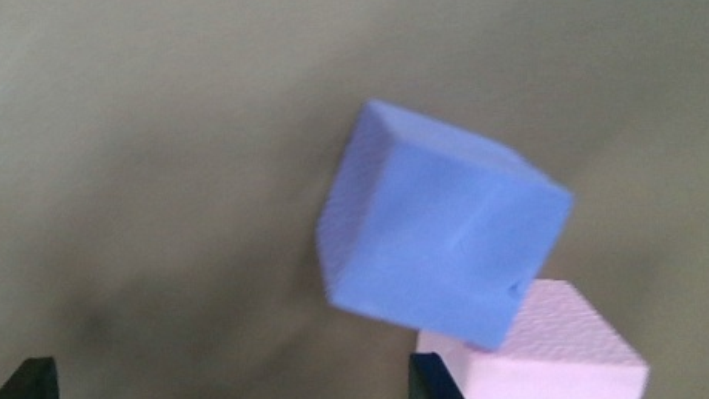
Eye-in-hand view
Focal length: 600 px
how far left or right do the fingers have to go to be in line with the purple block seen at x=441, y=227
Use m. Right: 0.061 meters
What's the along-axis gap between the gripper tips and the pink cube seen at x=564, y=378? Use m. 0.026 meters
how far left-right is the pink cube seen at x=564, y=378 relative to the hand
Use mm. Right: 106 millimeters
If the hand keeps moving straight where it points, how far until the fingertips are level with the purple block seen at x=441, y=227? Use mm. 20 millimeters
